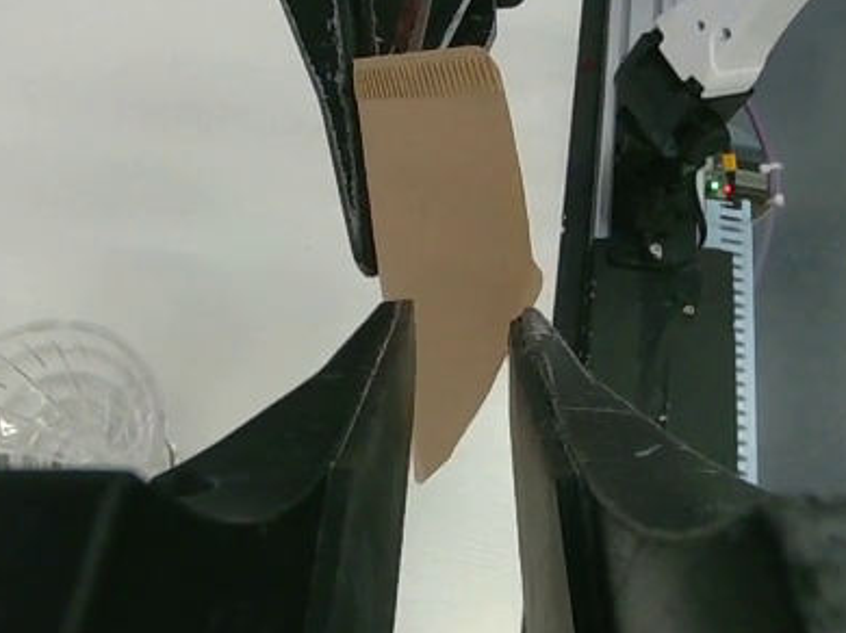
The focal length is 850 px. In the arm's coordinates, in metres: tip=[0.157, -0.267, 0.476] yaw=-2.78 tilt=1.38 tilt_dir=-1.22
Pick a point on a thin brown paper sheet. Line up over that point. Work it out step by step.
Thin brown paper sheet: pixel (452, 235)
Where the gripper would land: (421, 590)
Offset right in the image ≈ -0.001 m
Offset up in the image ≈ 0.019 m
Image right, in the arm's axes = (cos(yaw), sin(yaw)) = (cos(-2.78), sin(-2.78)) = (-0.935, -0.354)
Image up, in the arm's axes = (-sin(yaw), cos(yaw)) = (0.354, -0.935)
Move = offset right × image right + offset up × image up = -0.001 × (-0.935, -0.354) + 0.019 × (0.354, -0.935) = (0.008, -0.017) m
Goal = tip + move = (0.157, -0.267) + (0.008, -0.017) = (0.165, -0.284) m
Length of the move = √(0.008² + (-0.017)²) = 0.019 m
Lined up before the move (within 0.02 m)? 0.019 < 0.02, so yes
